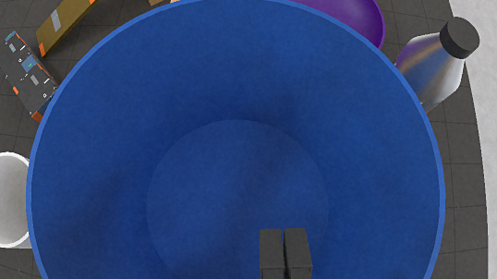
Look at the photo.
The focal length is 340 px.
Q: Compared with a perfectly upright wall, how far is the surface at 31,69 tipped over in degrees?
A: 90°
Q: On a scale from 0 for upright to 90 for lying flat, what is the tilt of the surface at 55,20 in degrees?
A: 66°
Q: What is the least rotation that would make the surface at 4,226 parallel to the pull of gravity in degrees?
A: 0°
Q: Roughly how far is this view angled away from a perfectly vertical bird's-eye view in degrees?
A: 16°
